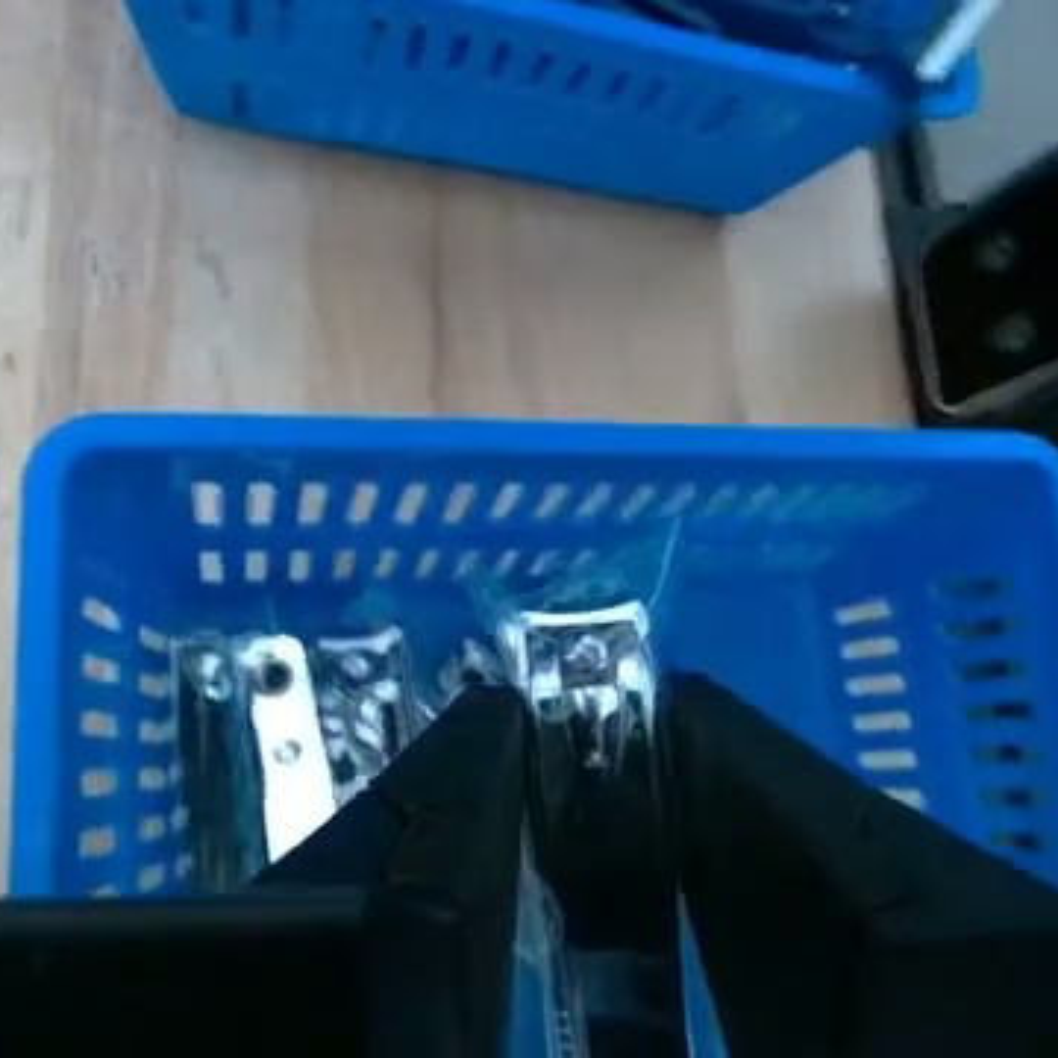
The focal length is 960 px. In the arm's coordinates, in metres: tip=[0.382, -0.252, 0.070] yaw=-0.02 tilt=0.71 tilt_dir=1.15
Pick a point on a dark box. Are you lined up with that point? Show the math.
Dark box: at (1027, 271)
Going straight down, the gripper lands at: (592, 704)
Gap right in the picture: about 0.107 m
Gap up in the picture: about 0.093 m
Picture right, in the arm's axes = (cos(yaw), sin(yaw)) = (cos(-0.02), sin(-0.02)) = (1.000, -0.020)
Picture up, in the arm's axes = (-sin(yaw), cos(yaw)) = (0.020, 1.000)
Move = gap right * picture right + gap up * picture up = 0.107 * (1.000, -0.020) + 0.093 * (0.020, 1.000) = (0.109, 0.091) m
Target = tip + move = (0.382, -0.252) + (0.109, 0.091) = (0.491, -0.161) m
Distance to move = sqrt(0.109^2 + 0.091^2) = 0.142 m
Lined up (within 0.02 m)? 0.142 >= 0.02, so no
